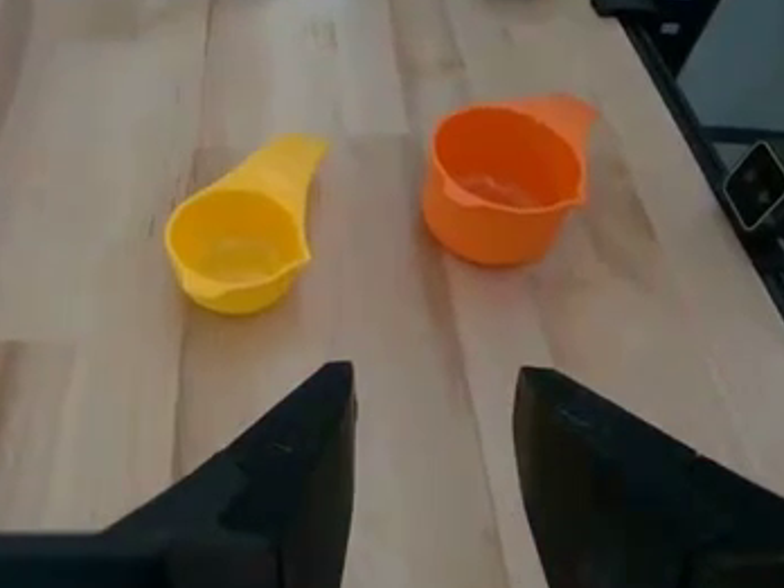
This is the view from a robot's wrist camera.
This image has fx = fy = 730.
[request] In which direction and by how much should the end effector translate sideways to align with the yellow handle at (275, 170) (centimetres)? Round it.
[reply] 7 left
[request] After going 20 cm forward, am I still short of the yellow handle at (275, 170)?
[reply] yes
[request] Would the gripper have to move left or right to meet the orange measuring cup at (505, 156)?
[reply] right
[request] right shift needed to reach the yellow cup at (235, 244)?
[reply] no
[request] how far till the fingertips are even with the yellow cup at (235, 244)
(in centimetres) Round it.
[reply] 27
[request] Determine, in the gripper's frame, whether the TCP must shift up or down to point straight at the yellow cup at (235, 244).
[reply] down
